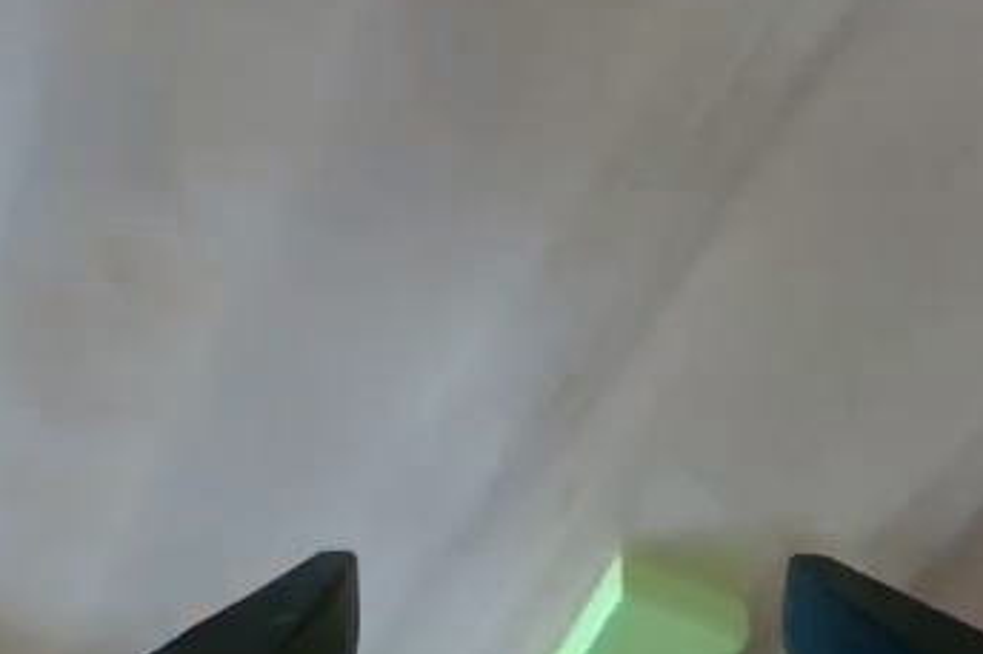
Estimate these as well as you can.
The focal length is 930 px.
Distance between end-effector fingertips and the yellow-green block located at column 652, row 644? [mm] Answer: approx. 93 mm
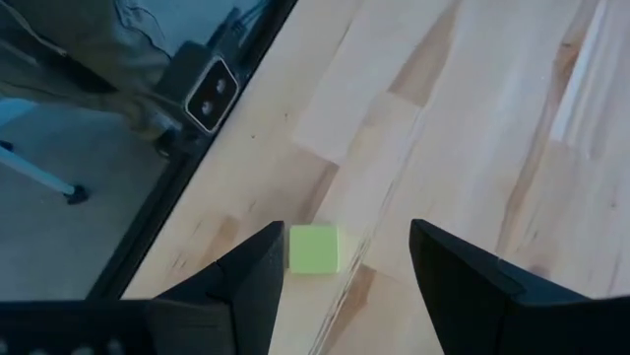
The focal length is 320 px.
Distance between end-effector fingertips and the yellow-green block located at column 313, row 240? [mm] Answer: approx. 92 mm
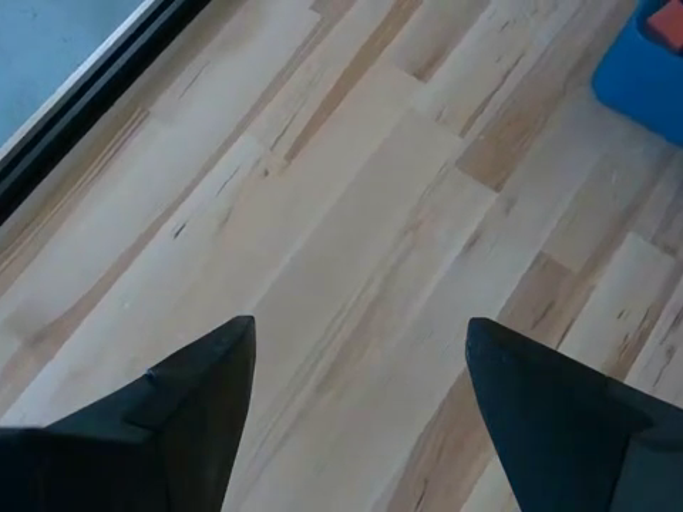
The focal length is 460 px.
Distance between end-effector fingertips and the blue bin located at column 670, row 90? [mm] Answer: approx. 313 mm
